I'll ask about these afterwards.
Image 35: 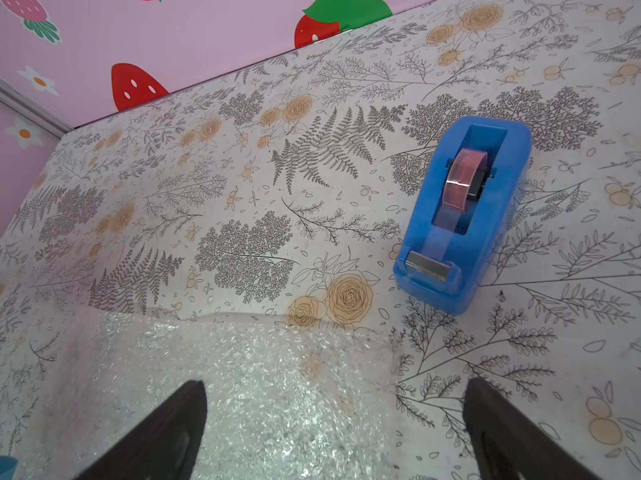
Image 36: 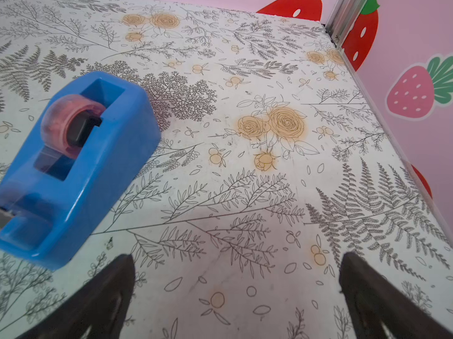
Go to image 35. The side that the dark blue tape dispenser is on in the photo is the right.
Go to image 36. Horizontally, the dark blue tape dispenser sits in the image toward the left.
